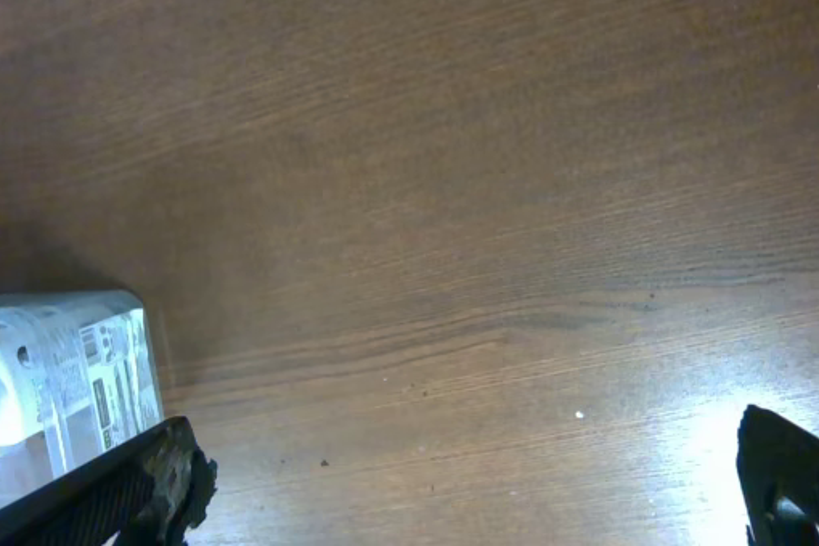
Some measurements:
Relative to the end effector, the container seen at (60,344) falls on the left.
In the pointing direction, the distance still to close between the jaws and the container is 0.17 m.
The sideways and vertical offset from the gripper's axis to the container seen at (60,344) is 0.22 m left and 0.10 m down.
